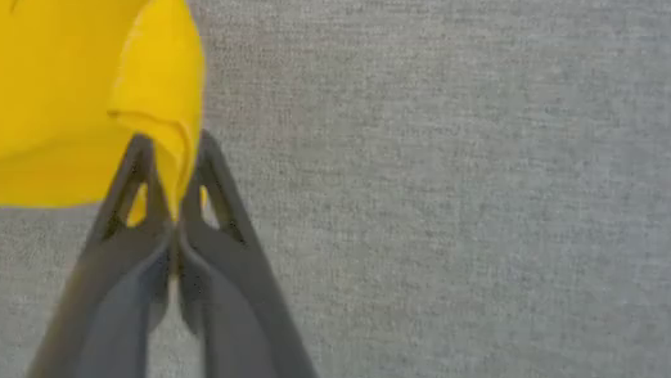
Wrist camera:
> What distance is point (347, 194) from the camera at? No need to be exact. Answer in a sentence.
It's about 182 millimetres away.
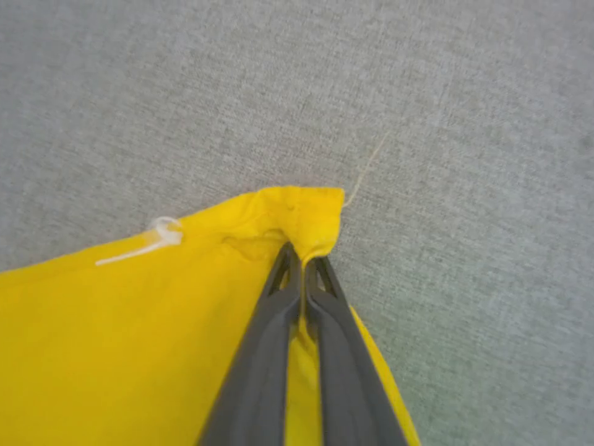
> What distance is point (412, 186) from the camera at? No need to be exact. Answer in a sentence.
It's about 104 millimetres away.
